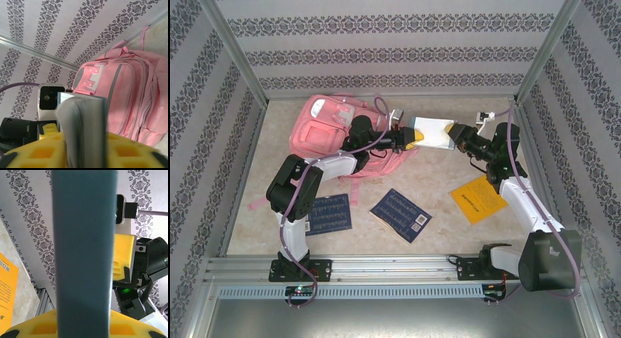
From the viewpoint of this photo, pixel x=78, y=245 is 4.4 centimetres away.
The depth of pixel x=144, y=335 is 6.0 centimetres.
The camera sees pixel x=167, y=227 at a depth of 61.9 centimetres.
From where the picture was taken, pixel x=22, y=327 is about 6.6 centimetres away.
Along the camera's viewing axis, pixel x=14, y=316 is 42.9 centimetres out.
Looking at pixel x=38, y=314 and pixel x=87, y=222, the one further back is pixel x=38, y=314.
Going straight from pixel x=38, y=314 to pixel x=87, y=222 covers 60.6 centimetres.
